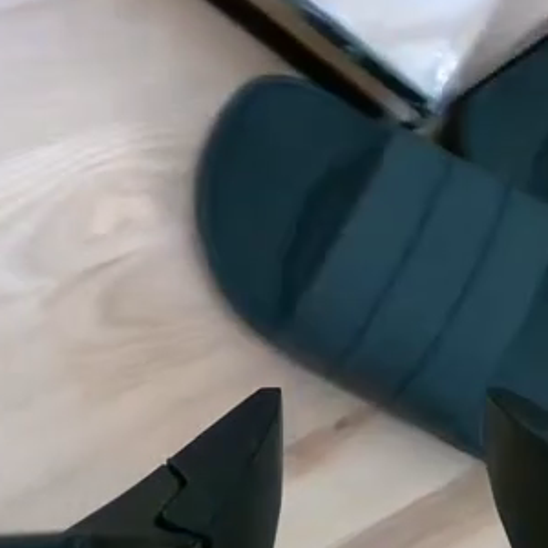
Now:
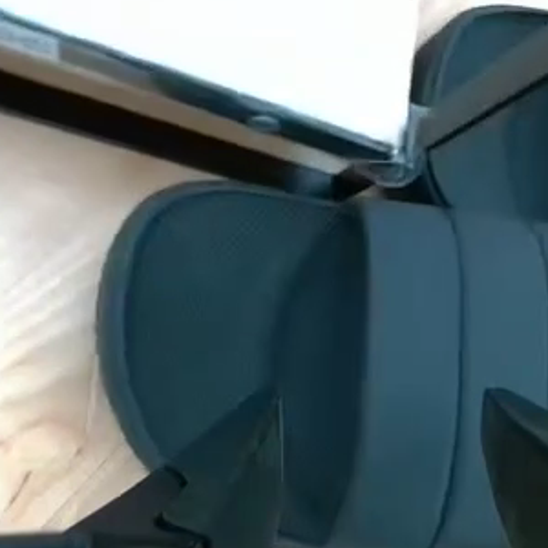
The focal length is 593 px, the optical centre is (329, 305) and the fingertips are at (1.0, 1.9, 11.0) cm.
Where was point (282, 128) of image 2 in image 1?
[363, 60]
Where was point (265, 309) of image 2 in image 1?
[307, 179]
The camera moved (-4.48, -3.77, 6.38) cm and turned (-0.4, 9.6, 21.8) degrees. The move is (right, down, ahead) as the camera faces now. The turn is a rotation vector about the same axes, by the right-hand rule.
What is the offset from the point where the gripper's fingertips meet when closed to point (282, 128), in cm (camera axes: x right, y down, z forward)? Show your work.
Same point in image 1: (363, 60)
Lens distortion: small
Corrected for the turn = (363, 60) rotated by (0.4, -9.6, -21.8) degrees = (169, 75)
Parallax in x = 169 - 282 = -113 px
Pixels from centre = 169 - 329 = -160 px
Depth = (focal length · move right - pixels from centre · move ahead) / parallax = (593 · (-4.48) - (-160) · 6.38) / (-113) = (-2656.64 - (-1020.8)) / (-113) = -1635.84 / (-113) = 14.5 cm
Right of the camera = (x - centre x) · depth / focal length = (282 - 329) · 14.5 / 593 = -1.1 cm
Down from the camera = (y - centre y) · depth / focal length = (128 - 305) · 14.5 / 593 = -4.3 cm
From the fingertips = (right, down, depth) - fingertips = (-1.1, -4.3, 14.5) - (1.0, 1.9, 11.0) = (-2.1, -6.2, 3.5) cm
Would closing now pinch that exact spot? no
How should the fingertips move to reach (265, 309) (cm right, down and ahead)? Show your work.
Same point in image 1: (307, 179)
Lens distortion: small
Corrected for the turn = (307, 179) rotated by (0.4, -9.6, -21.8) degrees = (160, 208)
Parallax in x = 160 - 265 = -105 px
Pixels from centre = 160 - 329 = -169 px
Depth = (focal length · move right - pixels from centre · move ahead) / parallax = (593 · (-4.48) - (-169) · 6.38) / (-105) = (-2656.64 - (-1078.22)) / (-105) = -1578.42 / (-105) = 15.0 cm
Right of the camera = (x - centre x) · depth / focal length = (265 - 329) · 15.0 / 593 = -1.6 cm
Down from the camera = (y - centre y) · depth / focal length = (309 - 305) · 15.0 / 593 = 0.1 cm
From the fingertips = (right, down, depth) - fingertips = (-1.6, 0.1, 15.0) - (1.0, 1.9, 11.0) = (-2.6, -1.8, 4.0) cm
Would closing now pinch that exact spot? no
